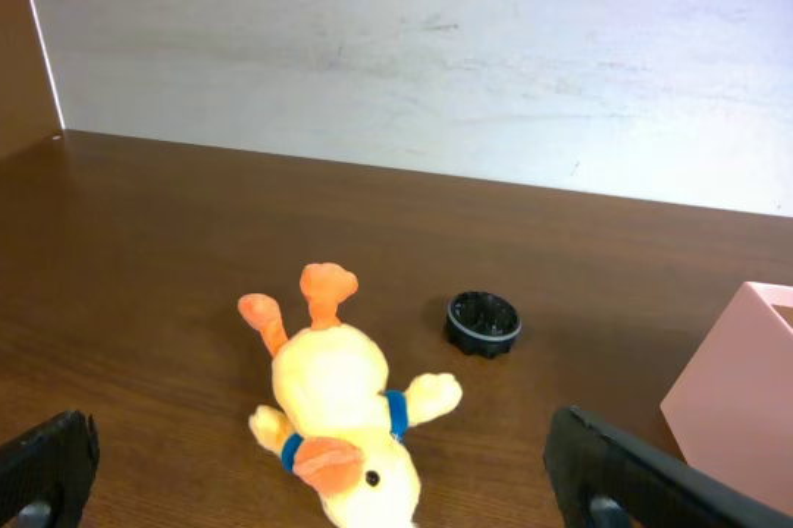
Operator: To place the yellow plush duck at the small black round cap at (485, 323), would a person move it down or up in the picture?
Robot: up
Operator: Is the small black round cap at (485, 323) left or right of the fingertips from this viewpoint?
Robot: right
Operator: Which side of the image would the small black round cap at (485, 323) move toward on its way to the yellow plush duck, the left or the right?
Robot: left
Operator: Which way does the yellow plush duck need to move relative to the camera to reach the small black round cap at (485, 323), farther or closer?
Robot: farther
